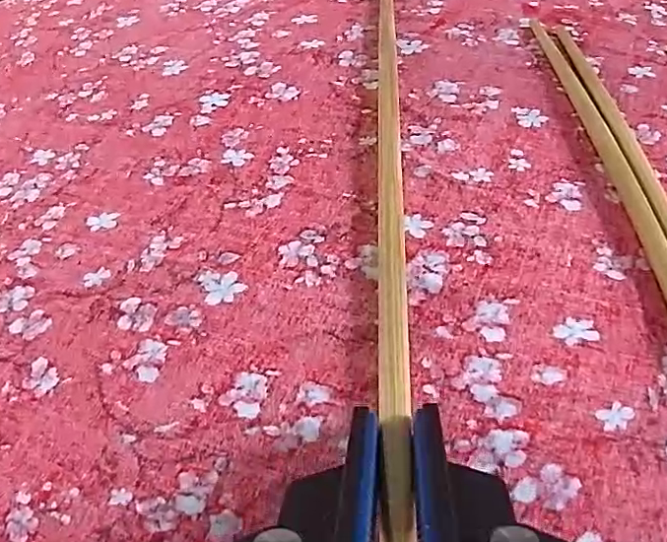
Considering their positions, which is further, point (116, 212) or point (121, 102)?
point (121, 102)

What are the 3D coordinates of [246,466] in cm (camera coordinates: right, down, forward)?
(-2.0, 4.3, 12.9)

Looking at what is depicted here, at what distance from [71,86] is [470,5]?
18.0cm

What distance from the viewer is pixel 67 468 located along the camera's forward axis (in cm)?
13.2

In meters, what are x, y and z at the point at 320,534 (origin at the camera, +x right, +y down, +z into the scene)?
(-0.002, 0.038, 0.082)

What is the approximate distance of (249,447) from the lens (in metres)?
0.132

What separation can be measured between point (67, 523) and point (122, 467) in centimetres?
2.0

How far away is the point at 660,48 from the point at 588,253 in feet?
0.425

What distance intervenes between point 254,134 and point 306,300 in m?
0.075

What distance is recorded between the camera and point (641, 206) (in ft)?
0.516

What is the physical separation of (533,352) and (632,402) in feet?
0.088

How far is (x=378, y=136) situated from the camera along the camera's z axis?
0.193m

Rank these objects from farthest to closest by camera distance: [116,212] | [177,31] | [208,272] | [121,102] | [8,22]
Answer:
[8,22]
[177,31]
[121,102]
[116,212]
[208,272]

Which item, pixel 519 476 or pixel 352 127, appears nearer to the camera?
pixel 519 476

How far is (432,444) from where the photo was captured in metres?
0.104

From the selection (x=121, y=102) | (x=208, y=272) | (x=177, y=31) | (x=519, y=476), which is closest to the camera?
(x=519, y=476)

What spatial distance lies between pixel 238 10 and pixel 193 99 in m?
0.073

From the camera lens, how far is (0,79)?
0.838 ft

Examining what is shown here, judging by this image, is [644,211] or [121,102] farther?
[121,102]

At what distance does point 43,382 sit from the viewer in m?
0.148

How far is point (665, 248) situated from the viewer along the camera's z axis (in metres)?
0.147

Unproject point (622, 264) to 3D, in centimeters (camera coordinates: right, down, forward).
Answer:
(7.8, -0.2, 15.2)

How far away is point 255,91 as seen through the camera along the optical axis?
0.220 meters
